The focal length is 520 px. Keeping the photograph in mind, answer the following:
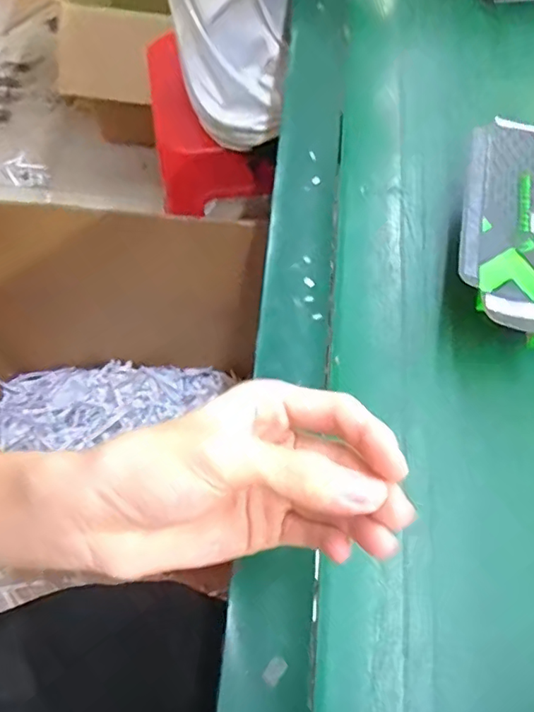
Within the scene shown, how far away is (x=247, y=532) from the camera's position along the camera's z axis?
0.231 m

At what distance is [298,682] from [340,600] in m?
0.051

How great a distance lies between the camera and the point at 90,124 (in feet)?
5.209

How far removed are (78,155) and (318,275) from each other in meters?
1.399

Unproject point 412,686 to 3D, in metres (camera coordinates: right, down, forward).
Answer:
(0.082, 0.187, 0.264)

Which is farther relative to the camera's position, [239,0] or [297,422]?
[239,0]

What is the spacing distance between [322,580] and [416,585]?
5.7cm

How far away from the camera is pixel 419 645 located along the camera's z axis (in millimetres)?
274

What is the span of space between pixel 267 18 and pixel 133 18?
30.27 inches

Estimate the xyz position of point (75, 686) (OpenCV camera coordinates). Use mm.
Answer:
(-140, 248, 374)

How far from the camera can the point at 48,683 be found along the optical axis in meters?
0.373

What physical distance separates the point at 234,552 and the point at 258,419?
2.47 inches

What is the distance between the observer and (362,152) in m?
0.471

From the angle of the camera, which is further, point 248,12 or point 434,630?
point 248,12

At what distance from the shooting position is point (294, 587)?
11.57 inches

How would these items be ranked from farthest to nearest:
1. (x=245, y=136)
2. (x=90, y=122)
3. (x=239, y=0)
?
(x=90, y=122), (x=245, y=136), (x=239, y=0)

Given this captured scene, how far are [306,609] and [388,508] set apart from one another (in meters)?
0.147

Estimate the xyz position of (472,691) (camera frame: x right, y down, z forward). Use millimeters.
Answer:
(116, 189, 258)

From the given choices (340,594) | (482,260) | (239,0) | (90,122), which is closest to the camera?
(340,594)

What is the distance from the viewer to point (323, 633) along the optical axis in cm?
28.3

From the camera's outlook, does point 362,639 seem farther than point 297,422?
Yes

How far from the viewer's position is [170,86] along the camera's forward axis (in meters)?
0.875

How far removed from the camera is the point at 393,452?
7.28 inches
